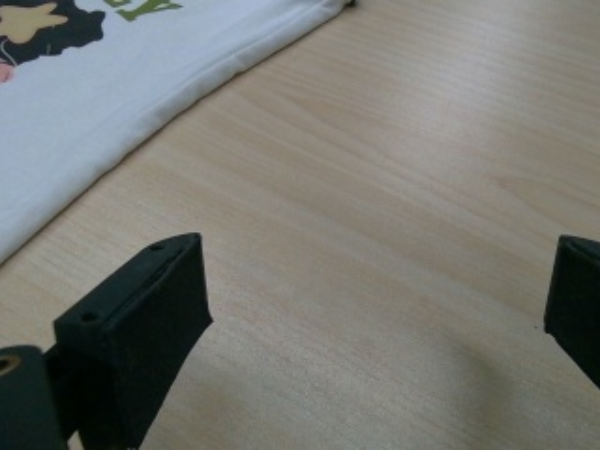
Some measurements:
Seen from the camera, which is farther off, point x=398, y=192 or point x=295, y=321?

Point x=398, y=192 is the farther one.

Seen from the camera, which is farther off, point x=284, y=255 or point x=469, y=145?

Point x=469, y=145 is the farther one.

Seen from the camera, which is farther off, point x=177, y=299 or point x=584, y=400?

Point x=584, y=400 is the farther one.

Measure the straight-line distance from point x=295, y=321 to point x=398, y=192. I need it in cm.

About 6.3 centimeters apart.

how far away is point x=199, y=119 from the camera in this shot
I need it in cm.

17.4 centimeters or so.

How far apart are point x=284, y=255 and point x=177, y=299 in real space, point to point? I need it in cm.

5.9 centimeters or so.

